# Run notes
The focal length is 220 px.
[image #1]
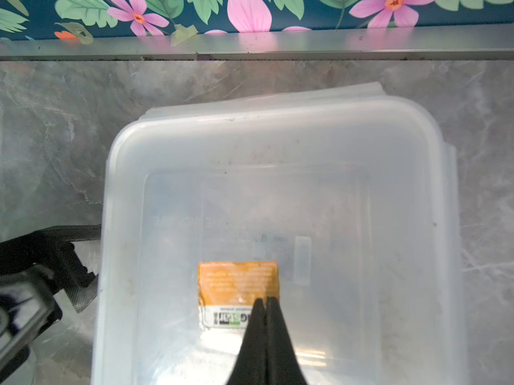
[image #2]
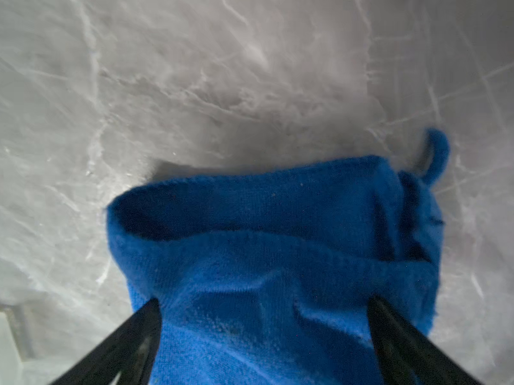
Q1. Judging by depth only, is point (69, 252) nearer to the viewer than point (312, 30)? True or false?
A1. false

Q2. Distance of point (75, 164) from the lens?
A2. 9.3cm

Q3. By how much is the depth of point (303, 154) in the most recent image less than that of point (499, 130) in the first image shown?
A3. 5.0cm

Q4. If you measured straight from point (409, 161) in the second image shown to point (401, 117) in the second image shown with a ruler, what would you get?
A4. 2.0cm

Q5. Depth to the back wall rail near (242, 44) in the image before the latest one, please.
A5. 20.3cm

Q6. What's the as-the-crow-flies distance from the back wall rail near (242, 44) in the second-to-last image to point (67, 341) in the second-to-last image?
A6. 31.8cm

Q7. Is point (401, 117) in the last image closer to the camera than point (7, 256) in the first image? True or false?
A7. true

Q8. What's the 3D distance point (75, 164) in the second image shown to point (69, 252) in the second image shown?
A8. 4.3cm

